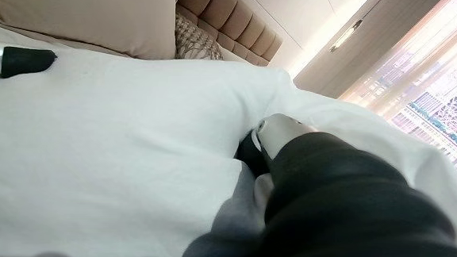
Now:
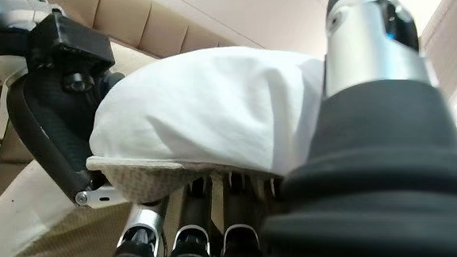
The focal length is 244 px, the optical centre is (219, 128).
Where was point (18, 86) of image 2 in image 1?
out of view
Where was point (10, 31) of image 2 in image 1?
out of view
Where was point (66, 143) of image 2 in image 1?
out of view
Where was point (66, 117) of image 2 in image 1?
out of view
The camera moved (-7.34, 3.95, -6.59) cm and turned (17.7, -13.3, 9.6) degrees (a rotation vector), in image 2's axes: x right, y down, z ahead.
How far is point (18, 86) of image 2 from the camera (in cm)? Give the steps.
Same point in image 1: out of view, so can't triangulate
Depth ≈ 18.0 cm
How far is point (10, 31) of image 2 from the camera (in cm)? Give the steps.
Same point in image 1: out of view, so can't triangulate
Depth ≈ 17.5 cm
